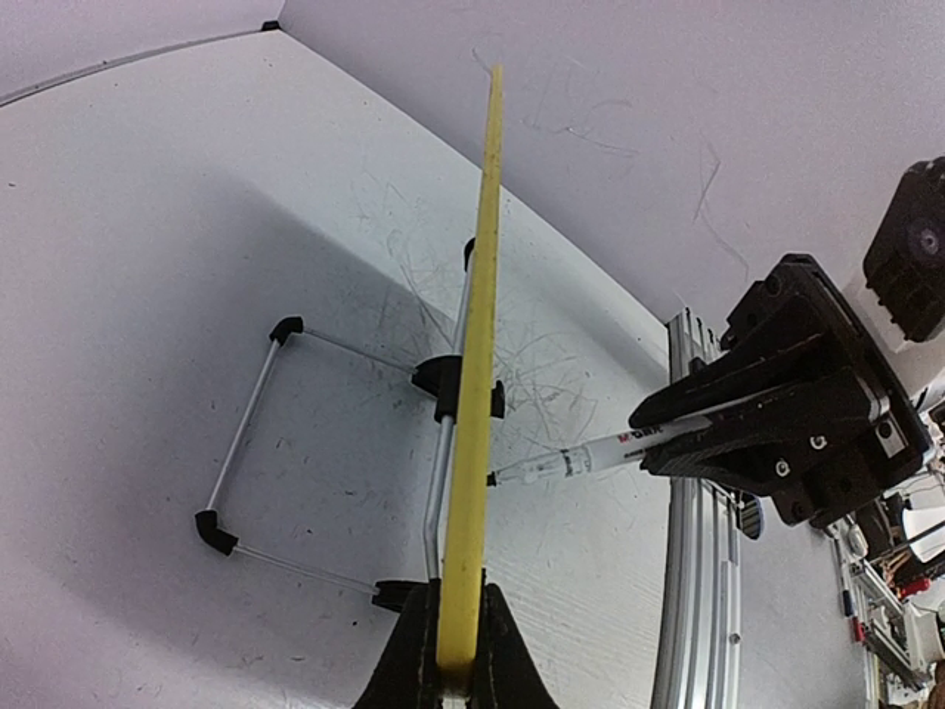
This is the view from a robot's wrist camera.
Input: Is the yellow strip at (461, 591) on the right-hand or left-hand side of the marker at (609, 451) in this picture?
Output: Left.
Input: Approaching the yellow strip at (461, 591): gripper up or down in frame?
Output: Up.
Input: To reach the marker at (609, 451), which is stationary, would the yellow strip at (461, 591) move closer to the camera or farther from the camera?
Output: Farther.
